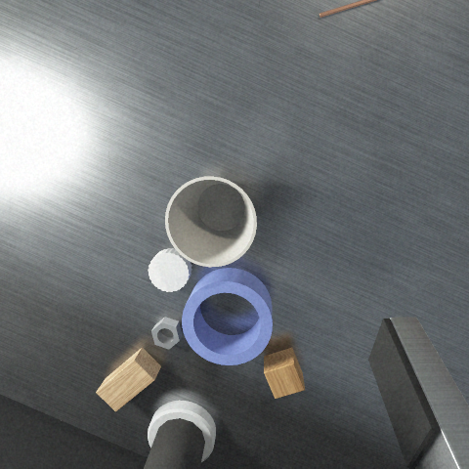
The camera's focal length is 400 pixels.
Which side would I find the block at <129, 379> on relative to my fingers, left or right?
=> left
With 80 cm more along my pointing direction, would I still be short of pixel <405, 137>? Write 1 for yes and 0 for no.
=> 0
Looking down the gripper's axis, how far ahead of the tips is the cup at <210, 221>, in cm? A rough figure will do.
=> 31 cm or so.
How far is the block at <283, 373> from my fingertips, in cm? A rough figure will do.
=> approx 38 cm
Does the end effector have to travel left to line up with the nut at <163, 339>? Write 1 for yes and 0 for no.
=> 1
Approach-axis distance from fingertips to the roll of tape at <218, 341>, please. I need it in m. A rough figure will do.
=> Around 0.24 m to go.
